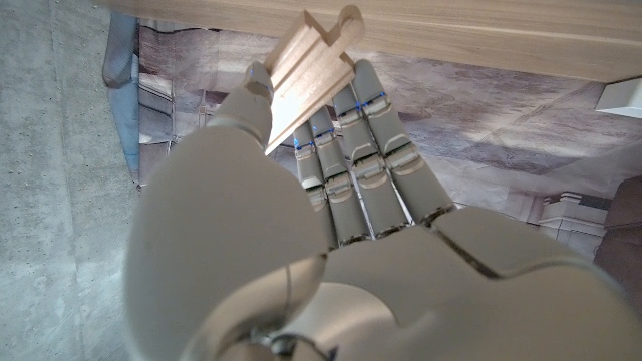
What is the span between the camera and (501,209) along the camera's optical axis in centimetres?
47.0

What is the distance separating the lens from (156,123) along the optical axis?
84.3cm

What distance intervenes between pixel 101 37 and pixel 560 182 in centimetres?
130.9

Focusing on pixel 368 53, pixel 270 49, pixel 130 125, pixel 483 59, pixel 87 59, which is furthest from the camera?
pixel 130 125

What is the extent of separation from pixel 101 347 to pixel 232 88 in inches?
48.66

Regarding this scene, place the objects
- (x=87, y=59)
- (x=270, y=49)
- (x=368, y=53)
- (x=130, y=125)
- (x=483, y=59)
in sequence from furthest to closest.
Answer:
1. (x=130, y=125)
2. (x=87, y=59)
3. (x=270, y=49)
4. (x=368, y=53)
5. (x=483, y=59)

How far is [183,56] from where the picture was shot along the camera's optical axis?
2.482 feet

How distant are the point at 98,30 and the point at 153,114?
0.872 feet

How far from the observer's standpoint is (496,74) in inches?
18.44

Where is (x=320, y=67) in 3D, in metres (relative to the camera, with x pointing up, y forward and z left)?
(0.059, 0.120, -0.002)

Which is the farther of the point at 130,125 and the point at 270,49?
the point at 130,125

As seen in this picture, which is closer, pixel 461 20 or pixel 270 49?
pixel 461 20

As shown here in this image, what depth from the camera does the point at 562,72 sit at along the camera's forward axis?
0.415 metres

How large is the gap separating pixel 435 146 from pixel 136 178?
1.095 metres

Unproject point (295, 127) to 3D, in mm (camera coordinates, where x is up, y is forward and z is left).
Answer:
(35, 145, 13)

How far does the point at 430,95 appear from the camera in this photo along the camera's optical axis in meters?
0.504

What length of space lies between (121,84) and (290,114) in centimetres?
96.6

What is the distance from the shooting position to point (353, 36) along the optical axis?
4.40 inches

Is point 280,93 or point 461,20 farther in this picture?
point 461,20

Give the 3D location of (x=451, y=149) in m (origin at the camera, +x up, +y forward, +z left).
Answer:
(0.074, 0.491, -0.299)

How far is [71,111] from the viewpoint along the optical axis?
0.719m

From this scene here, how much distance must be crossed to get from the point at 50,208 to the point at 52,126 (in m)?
0.246

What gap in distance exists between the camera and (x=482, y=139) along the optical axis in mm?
476
